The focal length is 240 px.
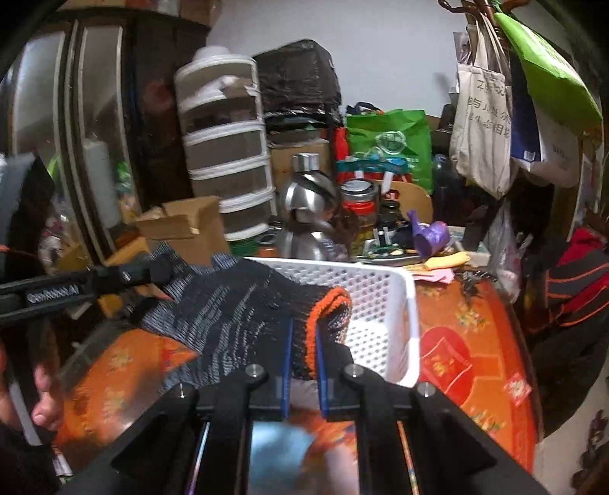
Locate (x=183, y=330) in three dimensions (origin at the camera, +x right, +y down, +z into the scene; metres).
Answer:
(-0.088, 0.058, 0.146)

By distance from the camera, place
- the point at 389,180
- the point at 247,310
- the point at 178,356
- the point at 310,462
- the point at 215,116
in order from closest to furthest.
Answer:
1. the point at 247,310
2. the point at 310,462
3. the point at 178,356
4. the point at 215,116
5. the point at 389,180

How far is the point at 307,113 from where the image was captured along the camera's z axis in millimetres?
880

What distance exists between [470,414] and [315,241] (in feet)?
1.317

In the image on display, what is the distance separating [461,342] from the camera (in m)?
0.326

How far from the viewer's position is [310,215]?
0.421m

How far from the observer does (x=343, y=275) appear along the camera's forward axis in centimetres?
37.3

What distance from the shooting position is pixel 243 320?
134 mm

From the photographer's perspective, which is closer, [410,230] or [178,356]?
[178,356]

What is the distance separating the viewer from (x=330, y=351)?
8.9 centimetres

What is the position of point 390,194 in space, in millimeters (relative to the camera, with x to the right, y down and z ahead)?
(370, -229, 947)

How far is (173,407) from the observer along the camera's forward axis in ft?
0.172

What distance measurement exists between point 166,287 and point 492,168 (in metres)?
0.787

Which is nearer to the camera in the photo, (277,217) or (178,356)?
(178,356)

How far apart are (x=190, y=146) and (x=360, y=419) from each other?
673mm

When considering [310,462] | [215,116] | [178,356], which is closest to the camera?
[310,462]

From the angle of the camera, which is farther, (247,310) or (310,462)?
(310,462)

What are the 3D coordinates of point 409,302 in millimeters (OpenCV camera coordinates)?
(134, 69, 272)

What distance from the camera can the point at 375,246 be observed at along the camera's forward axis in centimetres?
55.8

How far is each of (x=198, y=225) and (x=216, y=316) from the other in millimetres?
395

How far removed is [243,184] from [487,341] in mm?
669

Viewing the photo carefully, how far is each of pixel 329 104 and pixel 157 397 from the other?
1.108 m

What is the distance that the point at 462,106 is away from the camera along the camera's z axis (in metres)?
0.494
